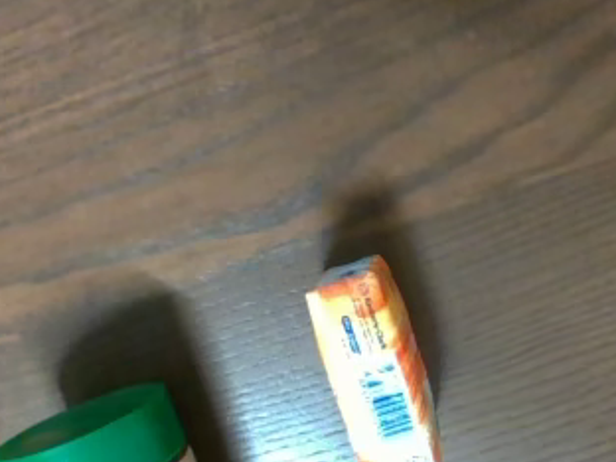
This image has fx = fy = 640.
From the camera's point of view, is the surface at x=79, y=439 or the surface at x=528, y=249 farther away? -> The surface at x=528, y=249.
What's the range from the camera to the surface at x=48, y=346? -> 269 millimetres.
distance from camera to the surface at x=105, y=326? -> 267 millimetres.
